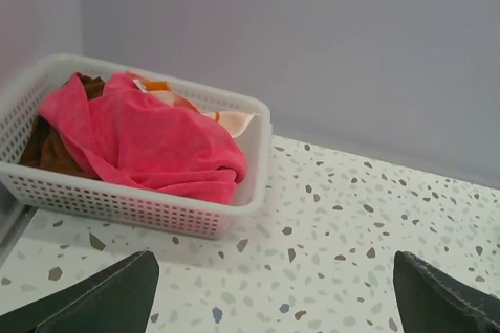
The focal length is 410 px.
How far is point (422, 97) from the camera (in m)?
0.79
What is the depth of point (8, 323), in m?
0.08
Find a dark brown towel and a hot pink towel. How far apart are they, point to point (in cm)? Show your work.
Dark brown towel: pixel (45, 153), depth ≈ 53.0 cm
Hot pink towel: pixel (129, 139), depth ≈ 53.9 cm
Offset in the image plane ≈ 10.9 cm
Depth offset = 53.9 − 53.0 = 0.9 cm
Distance = √(offset in the image plane² + depth offset²) = √(10.9² + 0.9²) = 10.9 cm
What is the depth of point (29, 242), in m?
0.50
